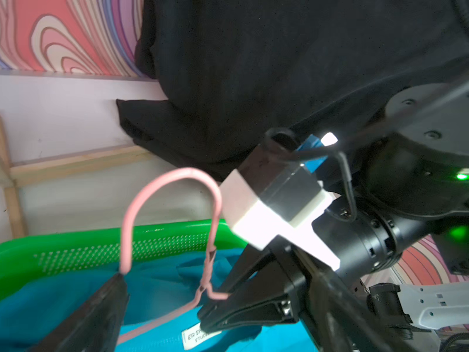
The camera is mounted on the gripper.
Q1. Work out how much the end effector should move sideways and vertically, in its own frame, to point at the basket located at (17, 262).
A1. The alignment correction needed for the basket located at (17, 262) in the gripper's frame is 22.6 centimeters left and 9.6 centimeters down.

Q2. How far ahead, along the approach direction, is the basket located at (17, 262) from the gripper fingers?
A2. About 9.4 centimeters along the axis.

